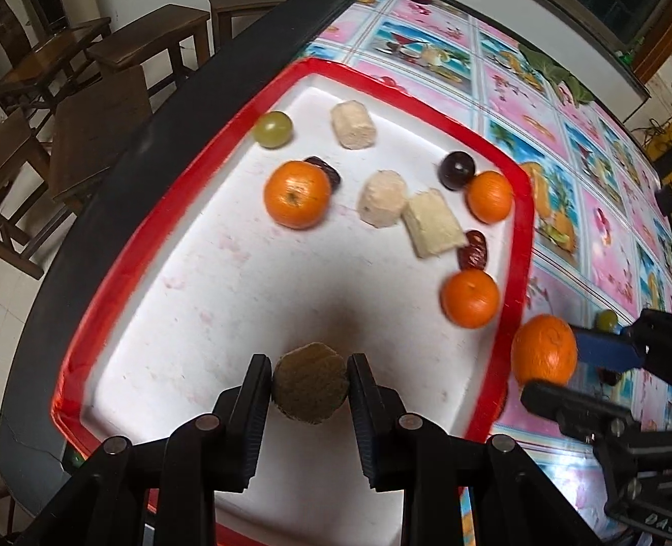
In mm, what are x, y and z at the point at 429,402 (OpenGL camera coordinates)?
(55, -73, -163)

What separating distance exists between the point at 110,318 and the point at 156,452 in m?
0.098

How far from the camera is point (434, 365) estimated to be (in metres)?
0.171

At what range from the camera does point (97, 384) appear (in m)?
0.127

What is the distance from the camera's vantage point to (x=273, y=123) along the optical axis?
18.3cm

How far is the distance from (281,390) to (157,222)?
0.107 meters

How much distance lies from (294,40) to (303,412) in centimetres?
32.7

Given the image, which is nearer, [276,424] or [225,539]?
[225,539]

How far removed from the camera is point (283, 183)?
15.2cm

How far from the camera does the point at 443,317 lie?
0.597 ft

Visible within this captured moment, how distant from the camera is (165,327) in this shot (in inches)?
5.80

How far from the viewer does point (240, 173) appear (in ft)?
0.615

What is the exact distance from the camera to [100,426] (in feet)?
0.391

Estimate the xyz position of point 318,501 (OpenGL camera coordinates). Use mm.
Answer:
(-6, -120, -134)

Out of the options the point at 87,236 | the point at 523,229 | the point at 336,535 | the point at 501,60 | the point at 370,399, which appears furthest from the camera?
the point at 501,60

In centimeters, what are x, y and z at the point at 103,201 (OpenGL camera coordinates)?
(-15.3, 4.9, -16.2)

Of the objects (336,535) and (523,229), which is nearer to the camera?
(336,535)

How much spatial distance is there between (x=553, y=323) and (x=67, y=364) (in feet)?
0.747

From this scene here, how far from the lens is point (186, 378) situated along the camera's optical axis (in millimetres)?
141

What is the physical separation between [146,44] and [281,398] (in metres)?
1.022

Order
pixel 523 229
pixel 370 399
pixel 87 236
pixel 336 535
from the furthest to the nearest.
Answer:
pixel 523 229 → pixel 87 236 → pixel 336 535 → pixel 370 399

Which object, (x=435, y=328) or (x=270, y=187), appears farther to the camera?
(x=435, y=328)

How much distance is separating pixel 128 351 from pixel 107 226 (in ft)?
0.267
